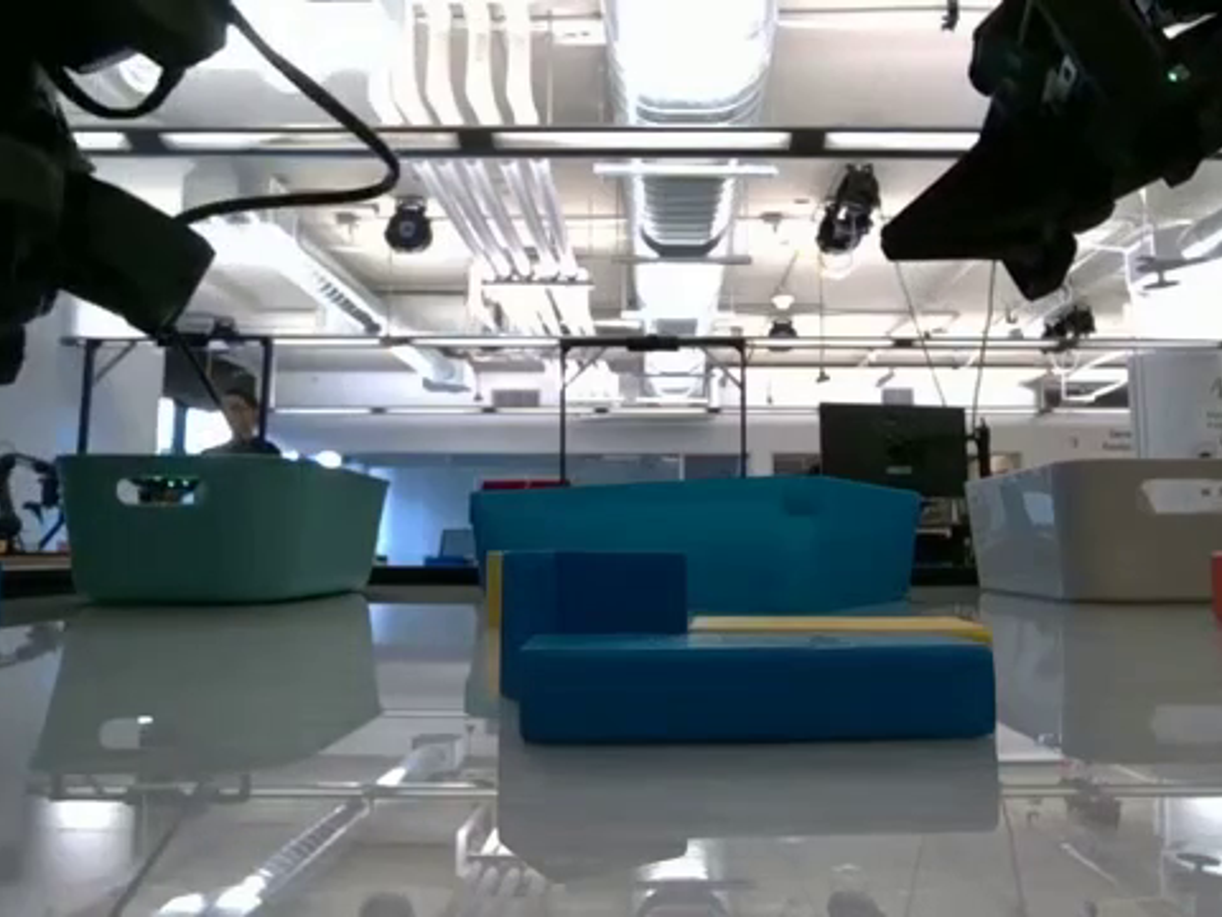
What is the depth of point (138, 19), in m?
0.280
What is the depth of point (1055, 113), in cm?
35.7
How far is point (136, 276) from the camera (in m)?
0.322
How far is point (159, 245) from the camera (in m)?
0.322
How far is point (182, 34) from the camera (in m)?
0.294
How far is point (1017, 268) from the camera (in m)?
0.475
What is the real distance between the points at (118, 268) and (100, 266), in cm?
0.8
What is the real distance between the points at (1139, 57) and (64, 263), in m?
0.412
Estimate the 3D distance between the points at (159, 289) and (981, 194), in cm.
35.2
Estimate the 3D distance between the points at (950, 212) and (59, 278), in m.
0.381
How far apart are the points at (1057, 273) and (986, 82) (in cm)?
10.7
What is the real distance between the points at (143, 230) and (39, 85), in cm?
6.1
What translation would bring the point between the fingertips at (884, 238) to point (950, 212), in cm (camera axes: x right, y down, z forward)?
2.5, -0.6, -2.1
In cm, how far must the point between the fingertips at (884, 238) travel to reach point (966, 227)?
3.8
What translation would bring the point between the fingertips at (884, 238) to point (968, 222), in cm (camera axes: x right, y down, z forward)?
3.3, -0.1, -2.3
